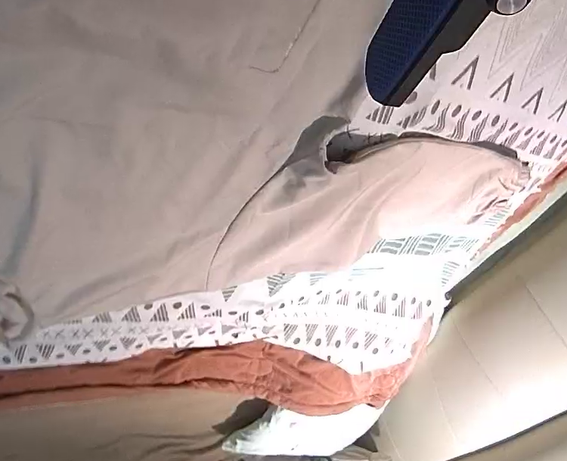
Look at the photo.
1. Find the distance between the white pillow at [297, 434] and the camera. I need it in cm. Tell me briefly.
The white pillow at [297, 434] sits about 113.8 cm away.
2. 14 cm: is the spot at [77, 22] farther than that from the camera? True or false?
True.
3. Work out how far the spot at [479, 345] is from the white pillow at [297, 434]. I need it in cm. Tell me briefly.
They're about 49.5 cm apart.
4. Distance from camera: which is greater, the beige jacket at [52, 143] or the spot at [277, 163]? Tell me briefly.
I think the spot at [277, 163].
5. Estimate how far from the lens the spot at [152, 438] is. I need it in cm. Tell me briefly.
Depth: 118.8 cm.
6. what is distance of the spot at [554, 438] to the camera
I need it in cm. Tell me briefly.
85.8 cm.
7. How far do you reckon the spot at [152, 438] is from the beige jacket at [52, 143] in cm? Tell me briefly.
The distance is about 102.4 cm.
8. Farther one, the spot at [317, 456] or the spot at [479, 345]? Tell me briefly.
My answer is the spot at [317, 456].
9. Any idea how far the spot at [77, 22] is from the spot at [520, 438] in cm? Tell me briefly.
114.6 cm
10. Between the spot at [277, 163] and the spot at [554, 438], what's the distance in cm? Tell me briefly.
That's roughly 86.7 cm.
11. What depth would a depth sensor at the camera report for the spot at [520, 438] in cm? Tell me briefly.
I'd estimate 94.5 cm.
